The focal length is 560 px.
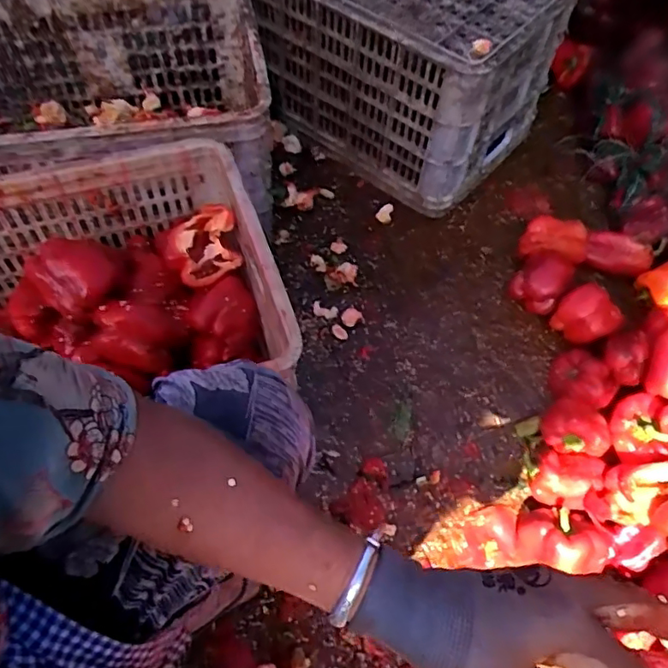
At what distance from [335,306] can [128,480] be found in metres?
0.674

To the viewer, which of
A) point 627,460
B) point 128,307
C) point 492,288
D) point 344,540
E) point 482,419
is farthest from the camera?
point 492,288

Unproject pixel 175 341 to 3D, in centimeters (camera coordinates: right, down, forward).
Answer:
(-19.6, 1.0, 68.8)

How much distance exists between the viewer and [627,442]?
30.21 inches

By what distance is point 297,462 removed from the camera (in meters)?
0.376

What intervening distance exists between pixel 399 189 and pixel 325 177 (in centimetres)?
15.0

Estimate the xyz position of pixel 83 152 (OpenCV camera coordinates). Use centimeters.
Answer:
(-33.6, -24.1, 75.4)

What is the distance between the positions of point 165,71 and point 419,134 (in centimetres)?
46.7

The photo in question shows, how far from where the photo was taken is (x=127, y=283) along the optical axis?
676mm

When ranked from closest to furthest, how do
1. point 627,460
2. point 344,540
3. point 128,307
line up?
point 344,540
point 128,307
point 627,460

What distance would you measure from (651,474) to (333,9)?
0.817m

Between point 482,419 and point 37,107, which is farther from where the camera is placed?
point 37,107

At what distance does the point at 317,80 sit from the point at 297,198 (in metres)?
0.203

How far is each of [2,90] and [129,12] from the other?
275mm

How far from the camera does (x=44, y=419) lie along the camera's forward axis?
0.255 m

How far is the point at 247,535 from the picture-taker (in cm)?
29.8

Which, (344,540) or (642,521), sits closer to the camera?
(344,540)

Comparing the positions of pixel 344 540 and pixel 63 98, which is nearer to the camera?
pixel 344 540

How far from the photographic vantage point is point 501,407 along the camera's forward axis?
87.0 centimetres

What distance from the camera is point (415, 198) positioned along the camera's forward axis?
1.065 metres

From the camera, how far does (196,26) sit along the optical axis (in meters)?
0.976

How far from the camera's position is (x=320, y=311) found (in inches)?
37.11

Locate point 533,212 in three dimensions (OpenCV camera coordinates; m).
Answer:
(0.370, -0.223, 1.084)
